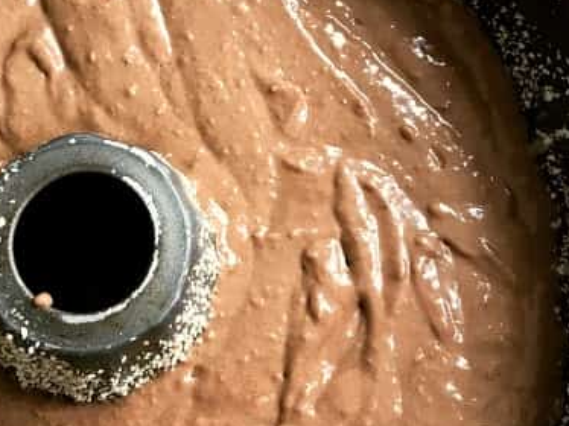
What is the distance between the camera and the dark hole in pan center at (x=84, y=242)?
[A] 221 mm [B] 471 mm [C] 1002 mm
[B] 471 mm
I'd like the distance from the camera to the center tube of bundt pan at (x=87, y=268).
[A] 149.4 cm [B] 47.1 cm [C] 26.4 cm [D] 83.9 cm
[B] 47.1 cm
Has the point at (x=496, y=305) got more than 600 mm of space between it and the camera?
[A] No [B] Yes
[A] No
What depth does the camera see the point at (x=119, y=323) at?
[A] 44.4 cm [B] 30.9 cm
[A] 44.4 cm
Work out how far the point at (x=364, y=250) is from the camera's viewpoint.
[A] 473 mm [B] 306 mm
[A] 473 mm
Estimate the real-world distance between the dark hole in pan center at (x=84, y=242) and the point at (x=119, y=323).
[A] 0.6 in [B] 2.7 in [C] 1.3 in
[C] 1.3 in
